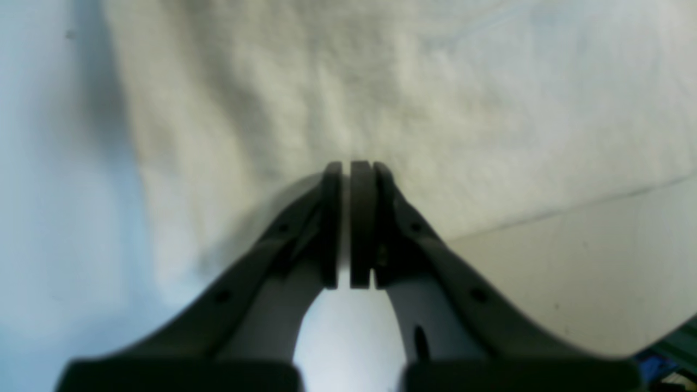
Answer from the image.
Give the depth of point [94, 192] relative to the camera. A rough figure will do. Around 115 mm.
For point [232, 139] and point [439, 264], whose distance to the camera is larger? The farther one is point [232, 139].
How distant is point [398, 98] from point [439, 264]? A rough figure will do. Close to 83 mm.
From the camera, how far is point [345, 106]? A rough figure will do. The depth is 126 mm.
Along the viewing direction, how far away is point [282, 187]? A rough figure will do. Depth: 123 mm.
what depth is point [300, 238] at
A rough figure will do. Point [300, 238] sits about 84 mm away.
